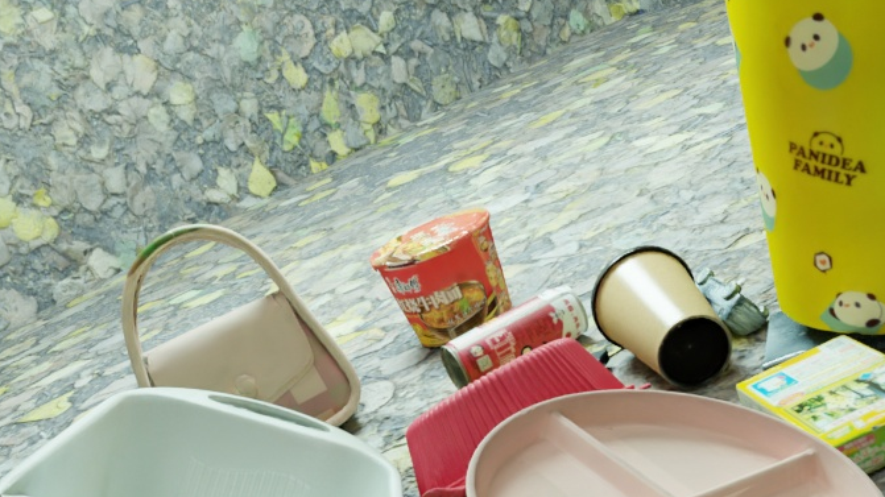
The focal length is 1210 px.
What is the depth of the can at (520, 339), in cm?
111.6
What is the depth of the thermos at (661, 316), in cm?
97.7
